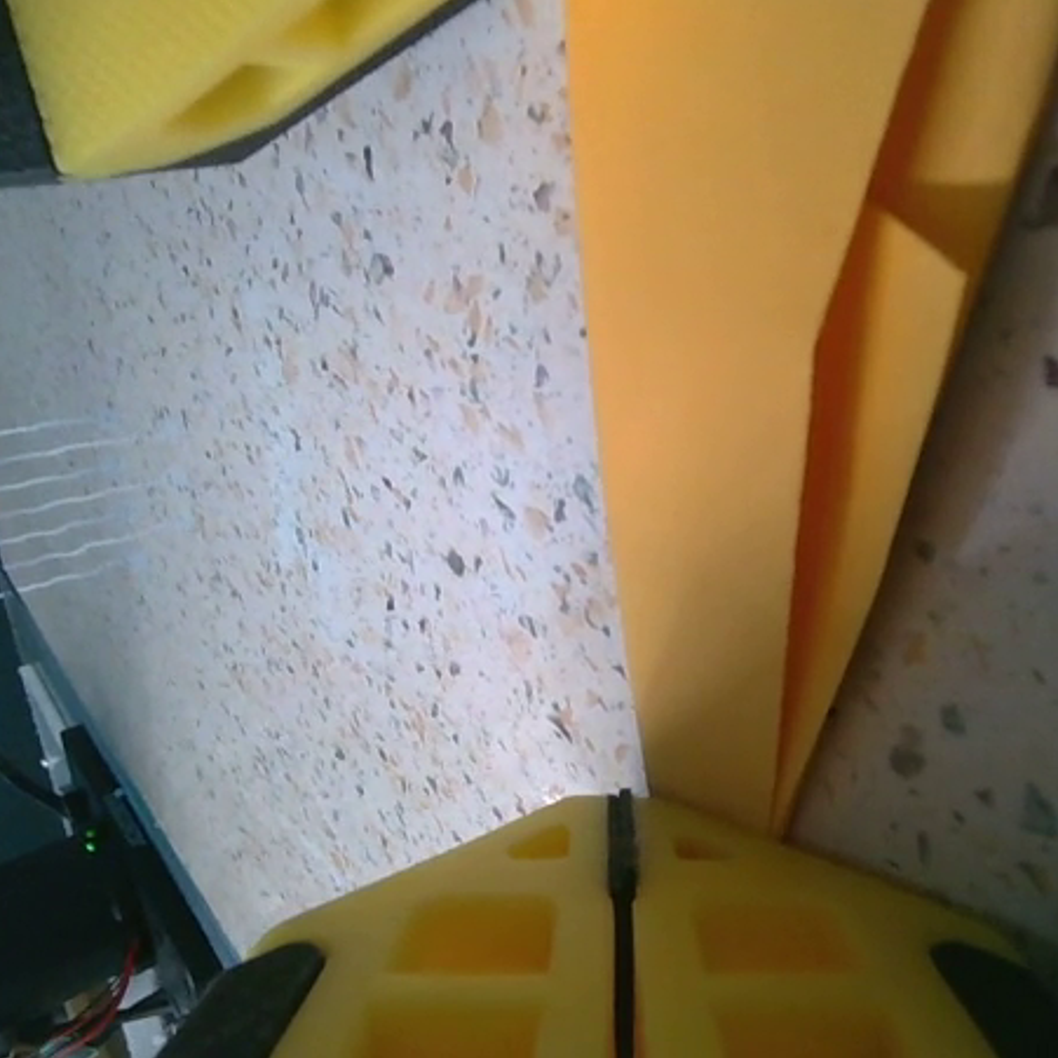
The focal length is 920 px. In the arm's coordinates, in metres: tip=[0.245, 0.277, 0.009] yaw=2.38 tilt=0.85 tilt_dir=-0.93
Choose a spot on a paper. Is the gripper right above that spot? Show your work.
Paper: pixel (775, 357)
Where the gripper would land: (655, 829)
Error right in the picture ≈ 0.018 m
Error up in the picture ≈ 0.052 m
Picture right, in the arm's axes = (cos(yaw), sin(yaw)) = (cos(2.38), sin(2.38)) = (-0.724, 0.690)
Picture up, in the arm's axes = (-sin(yaw), cos(yaw)) = (-0.690, -0.724)
Move = error right × picture right + error up × picture up = 0.018 × (-0.724, 0.690) + 0.052 × (-0.690, -0.724) = (-0.049, -0.025) m
New position = tip + move = (0.245, 0.277) + (-0.049, -0.025) = (0.196, 0.252) m
Length of the move = √((-0.049)² + (-0.025)²) = 0.055 m
Lined up (within 0.02 m)? 0.055 ≥ 0.02, so no
